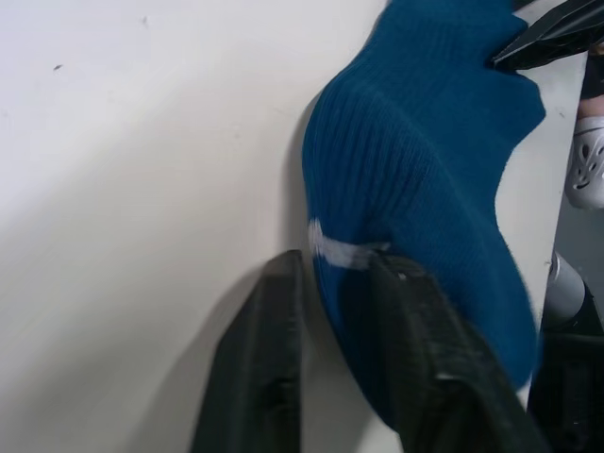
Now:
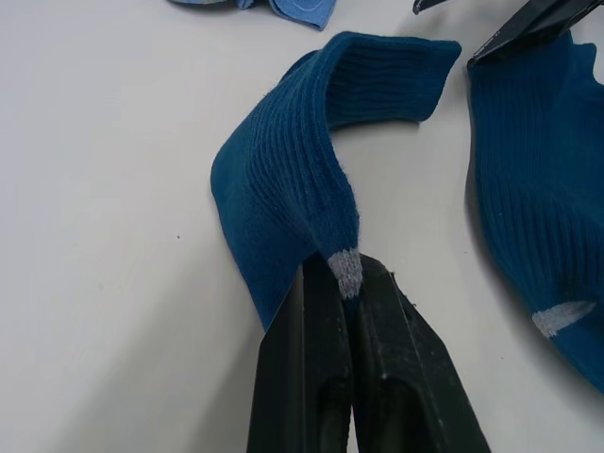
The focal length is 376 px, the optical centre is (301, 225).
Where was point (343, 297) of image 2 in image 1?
on the gripper
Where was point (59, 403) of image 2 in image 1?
out of view
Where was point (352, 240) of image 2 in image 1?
on the gripper
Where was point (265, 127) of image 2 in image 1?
on the gripper
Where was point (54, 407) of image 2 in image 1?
out of view
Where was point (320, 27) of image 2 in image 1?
out of view
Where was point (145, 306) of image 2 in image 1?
out of view
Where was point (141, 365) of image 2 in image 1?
out of view
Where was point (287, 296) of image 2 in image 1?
on the gripper
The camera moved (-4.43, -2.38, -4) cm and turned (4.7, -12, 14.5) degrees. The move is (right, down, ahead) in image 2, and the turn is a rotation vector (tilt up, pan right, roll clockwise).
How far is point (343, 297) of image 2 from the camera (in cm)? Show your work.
In image 1: it moves with the camera, so can't triangulate
Depth ≈ 7.1 cm
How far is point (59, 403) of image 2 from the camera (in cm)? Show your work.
In image 1: out of view, so can't triangulate
Depth ≈ 10.9 cm
